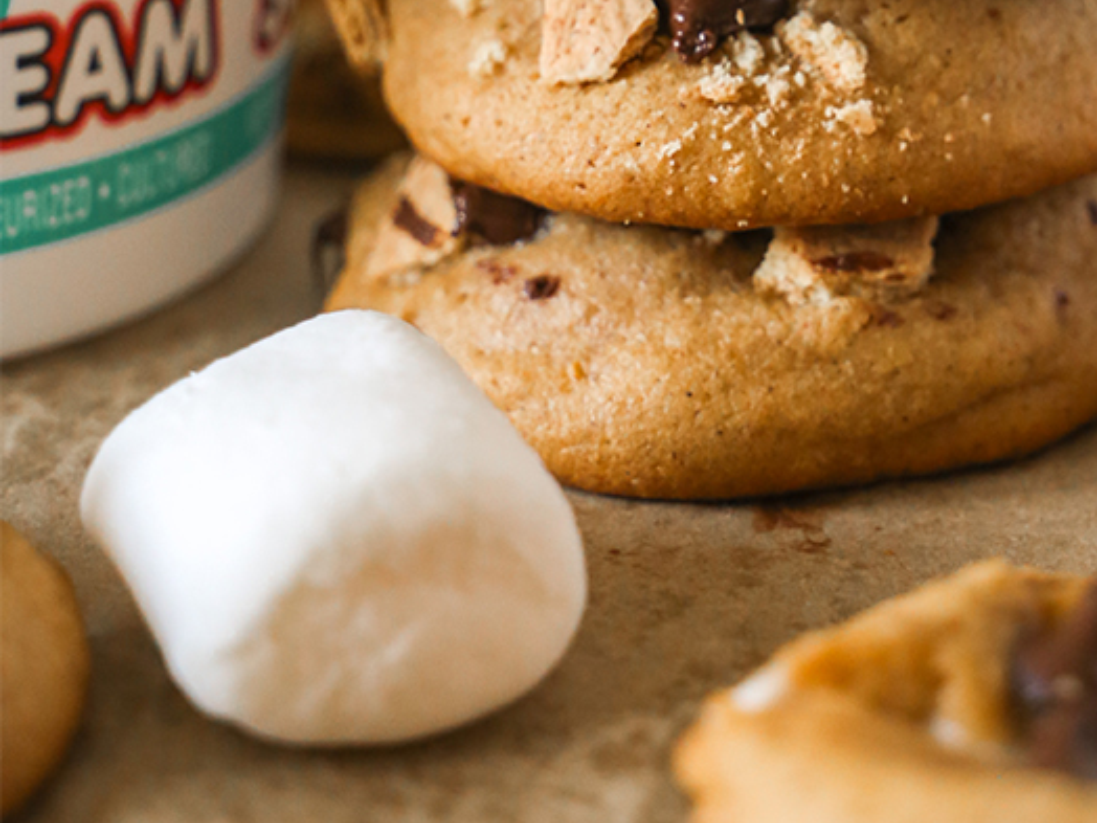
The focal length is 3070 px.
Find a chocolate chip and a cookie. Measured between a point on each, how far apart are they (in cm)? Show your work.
Chocolate chip: pixel (1079, 692), depth: about 18.8 cm
Cookie: pixel (779, 331), depth: about 23.4 cm
Difference in the image plane: about 2.6 cm
Depth difference = 23.4 - 18.8 = 4.6 cm
Total distance = sqrt(difference in the image plane^2 + depth difference^2) = sqrt(2.6^2 + 4.6^2) = 5.3 cm
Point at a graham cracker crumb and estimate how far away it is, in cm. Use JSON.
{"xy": [846, 260], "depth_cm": 23.6}
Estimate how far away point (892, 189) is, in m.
0.229
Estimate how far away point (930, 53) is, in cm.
23.1
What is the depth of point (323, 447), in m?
0.202
